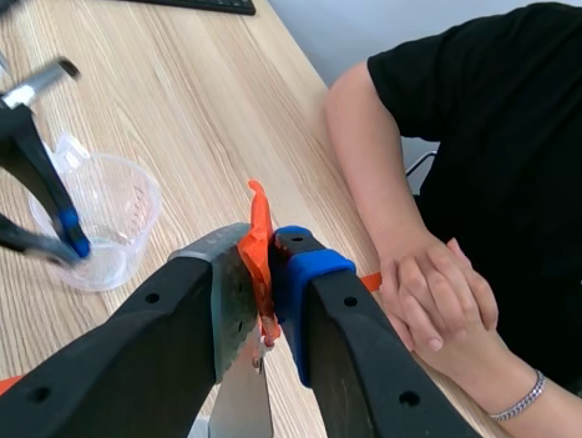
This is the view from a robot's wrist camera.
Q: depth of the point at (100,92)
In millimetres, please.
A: The depth is 569 millimetres.
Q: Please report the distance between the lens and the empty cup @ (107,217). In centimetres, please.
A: The empty cup @ (107,217) sits about 45.0 centimetres away.
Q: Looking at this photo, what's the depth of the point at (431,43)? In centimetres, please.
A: 60.2 centimetres.
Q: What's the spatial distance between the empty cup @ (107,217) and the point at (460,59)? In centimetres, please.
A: Somewhere around 42.7 centimetres.
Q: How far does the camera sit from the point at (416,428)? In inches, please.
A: Around 2.3 inches.
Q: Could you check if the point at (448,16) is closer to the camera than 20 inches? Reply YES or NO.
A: NO
